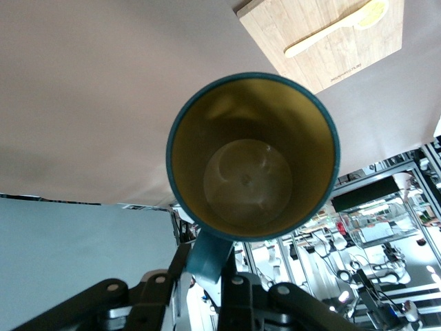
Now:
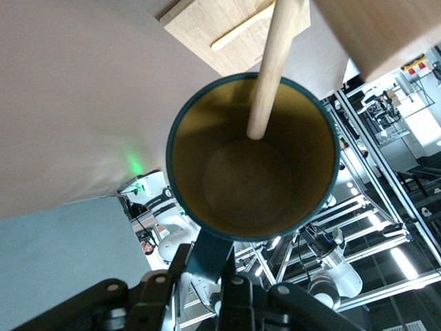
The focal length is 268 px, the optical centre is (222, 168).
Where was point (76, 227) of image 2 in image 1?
[127, 236]
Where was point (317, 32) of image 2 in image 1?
[409, 61]
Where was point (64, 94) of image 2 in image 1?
[137, 78]
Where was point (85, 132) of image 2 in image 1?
[150, 126]
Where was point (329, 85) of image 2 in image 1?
[416, 136]
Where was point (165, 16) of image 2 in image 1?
[243, 9]
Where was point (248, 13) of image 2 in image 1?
[330, 19]
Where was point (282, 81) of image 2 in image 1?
moved
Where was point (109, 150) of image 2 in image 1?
hidden
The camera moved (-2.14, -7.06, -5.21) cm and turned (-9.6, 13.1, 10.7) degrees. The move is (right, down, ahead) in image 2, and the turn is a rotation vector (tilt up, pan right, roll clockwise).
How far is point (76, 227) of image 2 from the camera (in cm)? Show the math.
In image 1: (127, 236)
Lens distortion: small
With the camera's turn undone = (127, 236) rotated by (9.6, -13.1, -10.7) degrees = (68, 218)
Shift in y = 218 − 227 = -9 px, too small to triangulate
Depth ≈ 171.7 cm
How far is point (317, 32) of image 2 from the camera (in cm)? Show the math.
In image 1: (409, 61)
Lens distortion: small
With the camera's turn undone = (409, 61) rotated by (9.6, -13.1, -10.7) degrees = (316, -6)
Shift in y = -6 − 32 = -38 px
Pixels from centre = -6 − 168 = -174 px
Depth = (focal length × move down − pixels from centre × move ahead) ÷ shift = (268 × (-7.06) − (-174) × (-5.21)) ÷ (-38) = (-1892.08 − 906.54) ÷ (-38) = -2798.62 ÷ (-38) = 73.6 cm
